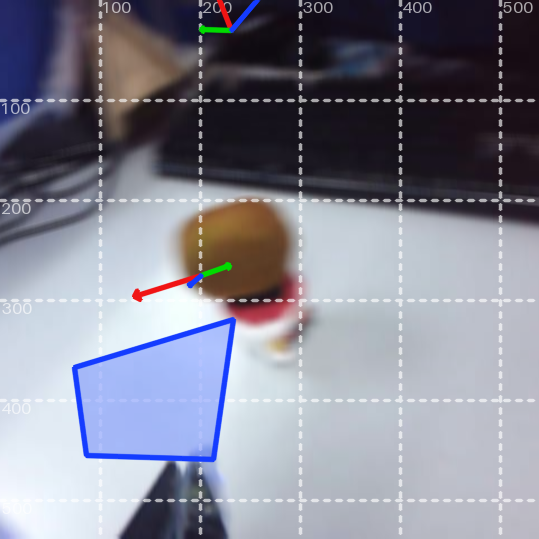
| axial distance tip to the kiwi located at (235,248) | 17.7cm |
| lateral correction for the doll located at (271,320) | right |
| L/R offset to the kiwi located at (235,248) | right 0.8cm |
